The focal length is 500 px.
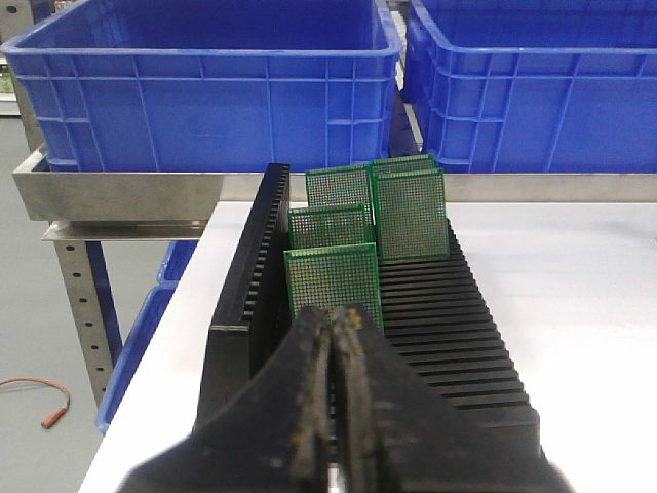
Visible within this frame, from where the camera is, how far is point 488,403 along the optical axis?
286 mm

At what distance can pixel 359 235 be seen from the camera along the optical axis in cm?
38.7

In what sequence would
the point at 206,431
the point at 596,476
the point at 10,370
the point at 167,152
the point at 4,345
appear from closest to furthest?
the point at 206,431, the point at 596,476, the point at 167,152, the point at 10,370, the point at 4,345

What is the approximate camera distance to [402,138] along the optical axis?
2.254 ft

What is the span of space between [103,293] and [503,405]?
29.45 inches

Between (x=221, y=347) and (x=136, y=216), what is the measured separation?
0.427 m

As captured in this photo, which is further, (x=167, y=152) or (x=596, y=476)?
(x=167, y=152)

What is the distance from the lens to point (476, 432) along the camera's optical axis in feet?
0.214

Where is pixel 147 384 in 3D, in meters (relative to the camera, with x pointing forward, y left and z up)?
(0.345, 0.124, -0.109)

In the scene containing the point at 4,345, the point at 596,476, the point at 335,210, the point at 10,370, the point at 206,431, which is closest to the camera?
the point at 206,431

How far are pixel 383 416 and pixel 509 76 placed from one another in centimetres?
54.0

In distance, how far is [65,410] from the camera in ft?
4.232

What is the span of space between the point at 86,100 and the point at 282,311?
354mm

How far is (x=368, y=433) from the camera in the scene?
0.239 ft

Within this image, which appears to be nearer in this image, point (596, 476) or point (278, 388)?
point (278, 388)

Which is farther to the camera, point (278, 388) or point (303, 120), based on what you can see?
point (303, 120)

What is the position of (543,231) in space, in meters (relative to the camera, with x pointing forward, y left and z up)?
(0.549, -0.232, -0.009)

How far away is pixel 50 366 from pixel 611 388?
4.897ft

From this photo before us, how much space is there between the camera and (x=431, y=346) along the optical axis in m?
0.330

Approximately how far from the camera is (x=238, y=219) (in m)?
0.570

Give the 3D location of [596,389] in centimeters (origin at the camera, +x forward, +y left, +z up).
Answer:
(34.3, -18.1, -11.2)

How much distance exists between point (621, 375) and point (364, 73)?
1.192 ft

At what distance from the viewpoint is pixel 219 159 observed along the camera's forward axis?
23.71 inches
